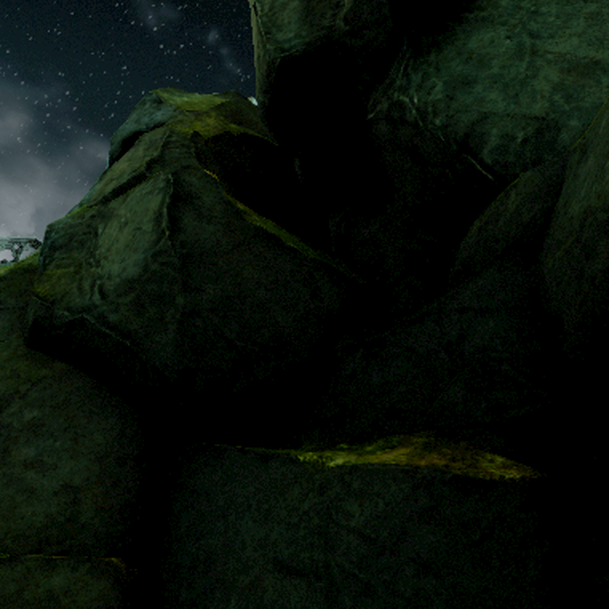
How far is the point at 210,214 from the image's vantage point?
5.05m

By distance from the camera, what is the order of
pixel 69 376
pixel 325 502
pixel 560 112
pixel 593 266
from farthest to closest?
pixel 69 376 > pixel 560 112 > pixel 325 502 > pixel 593 266

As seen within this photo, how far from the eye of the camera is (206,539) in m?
3.52

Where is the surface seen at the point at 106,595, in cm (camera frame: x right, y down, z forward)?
(-138, 203, 344)

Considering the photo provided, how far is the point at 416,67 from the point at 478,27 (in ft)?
2.37

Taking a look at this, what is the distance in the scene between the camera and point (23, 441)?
171 inches

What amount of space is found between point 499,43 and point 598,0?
0.89m

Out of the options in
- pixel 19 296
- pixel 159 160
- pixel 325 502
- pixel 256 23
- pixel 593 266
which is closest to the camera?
pixel 593 266

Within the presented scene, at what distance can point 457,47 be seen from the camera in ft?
17.1

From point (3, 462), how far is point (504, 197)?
15.3 feet

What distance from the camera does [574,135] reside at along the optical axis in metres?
4.21

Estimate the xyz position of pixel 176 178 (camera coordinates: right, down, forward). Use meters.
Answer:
(-1.28, -1.25, 5.16)

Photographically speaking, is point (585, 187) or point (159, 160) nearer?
point (585, 187)

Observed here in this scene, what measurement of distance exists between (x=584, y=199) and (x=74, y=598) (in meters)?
4.10

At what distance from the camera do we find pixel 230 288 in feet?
15.7

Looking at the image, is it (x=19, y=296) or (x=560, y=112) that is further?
(x=19, y=296)

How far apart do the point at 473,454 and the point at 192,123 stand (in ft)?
21.7

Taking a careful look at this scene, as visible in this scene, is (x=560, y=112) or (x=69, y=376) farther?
(x=69, y=376)

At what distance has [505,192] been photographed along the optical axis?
419 centimetres

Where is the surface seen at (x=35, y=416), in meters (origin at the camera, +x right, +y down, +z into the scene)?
(-2.40, 1.01, 4.48)

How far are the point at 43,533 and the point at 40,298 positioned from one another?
2.28 m

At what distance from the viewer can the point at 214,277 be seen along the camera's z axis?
15.7 feet

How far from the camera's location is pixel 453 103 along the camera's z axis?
4767mm
